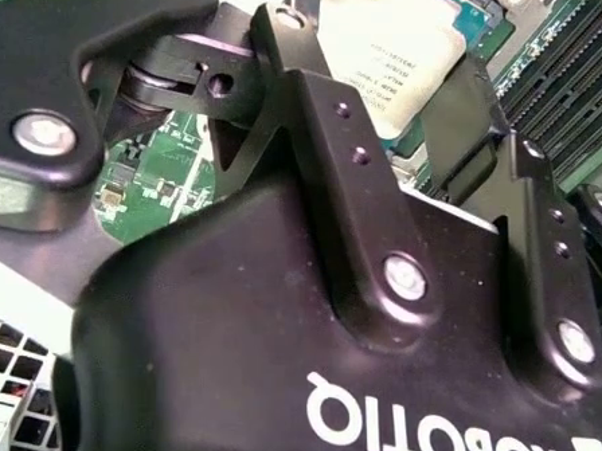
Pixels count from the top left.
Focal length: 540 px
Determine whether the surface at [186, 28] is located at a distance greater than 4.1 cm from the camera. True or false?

True.

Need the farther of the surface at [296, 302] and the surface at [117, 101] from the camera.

The surface at [117, 101].

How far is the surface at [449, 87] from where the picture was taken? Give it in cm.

14.2 cm.

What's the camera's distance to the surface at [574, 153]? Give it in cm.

16.7 cm.

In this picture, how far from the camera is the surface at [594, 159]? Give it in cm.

16.8 cm.

